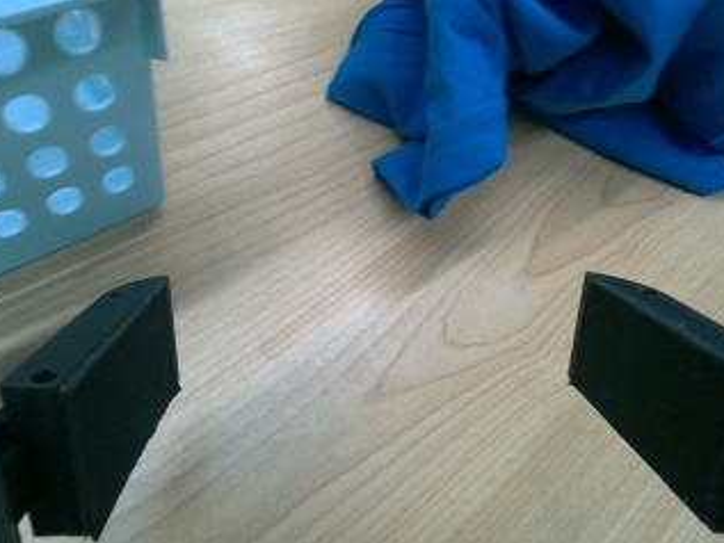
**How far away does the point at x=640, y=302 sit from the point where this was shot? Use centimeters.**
Roughly 8.5 centimeters.

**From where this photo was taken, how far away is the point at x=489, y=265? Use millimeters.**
Depth: 177 millimeters.

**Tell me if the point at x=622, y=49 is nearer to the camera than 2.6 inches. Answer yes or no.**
no

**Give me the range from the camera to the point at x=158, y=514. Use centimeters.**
It's 11.4 centimeters away.

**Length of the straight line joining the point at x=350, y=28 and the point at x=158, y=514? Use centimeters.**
Around 21.6 centimeters.

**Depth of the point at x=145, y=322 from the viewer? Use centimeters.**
8.0 centimeters or so.

